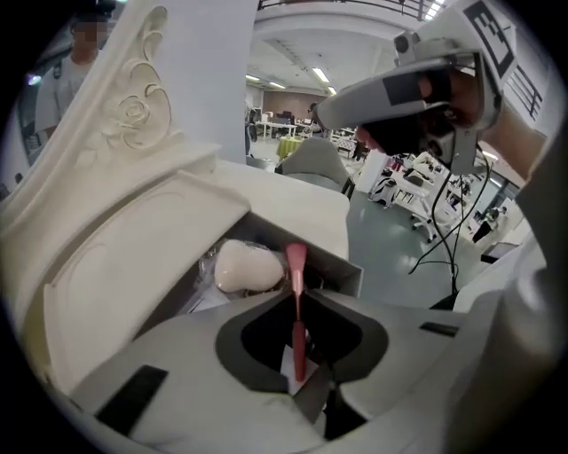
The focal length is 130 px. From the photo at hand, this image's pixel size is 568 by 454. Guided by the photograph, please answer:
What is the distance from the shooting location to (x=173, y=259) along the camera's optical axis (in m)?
0.077

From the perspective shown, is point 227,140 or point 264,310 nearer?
point 264,310

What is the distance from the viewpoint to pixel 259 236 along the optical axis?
0.140m

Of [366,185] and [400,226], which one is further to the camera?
[366,185]

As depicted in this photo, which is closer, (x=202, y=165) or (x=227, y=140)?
(x=202, y=165)

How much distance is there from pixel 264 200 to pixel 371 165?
2160 millimetres

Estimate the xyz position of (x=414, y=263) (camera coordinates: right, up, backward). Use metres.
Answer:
(1.276, -0.425, -1.072)

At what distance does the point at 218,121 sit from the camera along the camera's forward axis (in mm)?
322

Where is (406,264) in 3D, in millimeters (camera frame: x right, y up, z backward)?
(1153, -416, -1059)

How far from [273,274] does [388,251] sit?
1.465 metres

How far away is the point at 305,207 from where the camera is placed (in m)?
0.258

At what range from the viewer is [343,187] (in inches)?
33.36

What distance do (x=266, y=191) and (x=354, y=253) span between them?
3.535 ft

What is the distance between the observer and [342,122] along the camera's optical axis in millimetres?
77

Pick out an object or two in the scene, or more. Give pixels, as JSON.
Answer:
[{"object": "slim pink makeup brush", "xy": [295, 276]}]

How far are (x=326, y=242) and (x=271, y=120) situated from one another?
17.721ft

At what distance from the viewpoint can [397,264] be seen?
105.4 centimetres

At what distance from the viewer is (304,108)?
362.1 centimetres
